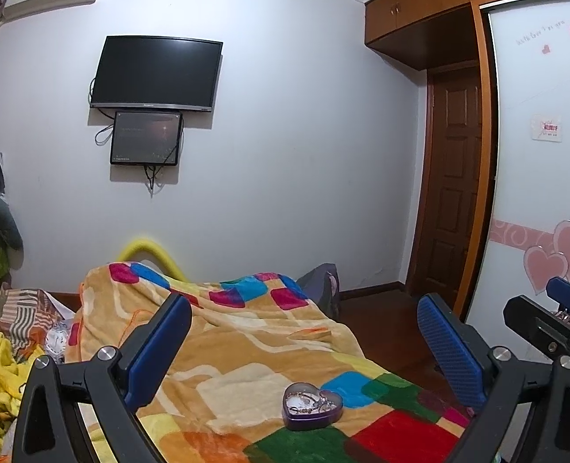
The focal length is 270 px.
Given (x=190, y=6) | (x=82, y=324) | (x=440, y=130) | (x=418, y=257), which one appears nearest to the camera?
(x=82, y=324)

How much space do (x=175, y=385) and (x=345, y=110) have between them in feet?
6.08

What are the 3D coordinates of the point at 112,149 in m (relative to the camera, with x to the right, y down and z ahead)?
(-0.927, -0.418, 1.188)

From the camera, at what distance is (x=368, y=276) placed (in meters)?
2.17

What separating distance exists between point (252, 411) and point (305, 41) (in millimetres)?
1946

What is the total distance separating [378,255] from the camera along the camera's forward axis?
2.16 metres

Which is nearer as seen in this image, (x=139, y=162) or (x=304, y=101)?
(x=139, y=162)

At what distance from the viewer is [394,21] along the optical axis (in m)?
1.34

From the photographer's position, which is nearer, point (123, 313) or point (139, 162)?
point (123, 313)

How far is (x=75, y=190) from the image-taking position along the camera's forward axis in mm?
1203

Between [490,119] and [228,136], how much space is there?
54.84 inches

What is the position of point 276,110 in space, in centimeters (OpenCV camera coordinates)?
(-5.9, -74.0, 156.4)

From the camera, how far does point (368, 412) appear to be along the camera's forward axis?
1.215ft

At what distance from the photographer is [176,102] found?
4.155 feet

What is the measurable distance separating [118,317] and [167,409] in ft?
1.24

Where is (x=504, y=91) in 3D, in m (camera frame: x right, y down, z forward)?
(1.008, -0.643, 0.826)

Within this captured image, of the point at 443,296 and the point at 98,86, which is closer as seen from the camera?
the point at 98,86

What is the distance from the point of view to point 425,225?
205.1 cm

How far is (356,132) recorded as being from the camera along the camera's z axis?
1819mm

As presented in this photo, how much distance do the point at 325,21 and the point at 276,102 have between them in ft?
2.57

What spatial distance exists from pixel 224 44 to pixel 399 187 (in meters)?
1.72

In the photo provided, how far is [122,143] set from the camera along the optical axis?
120.2cm

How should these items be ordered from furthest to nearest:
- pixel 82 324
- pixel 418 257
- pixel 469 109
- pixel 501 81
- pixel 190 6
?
pixel 418 257
pixel 469 109
pixel 190 6
pixel 501 81
pixel 82 324
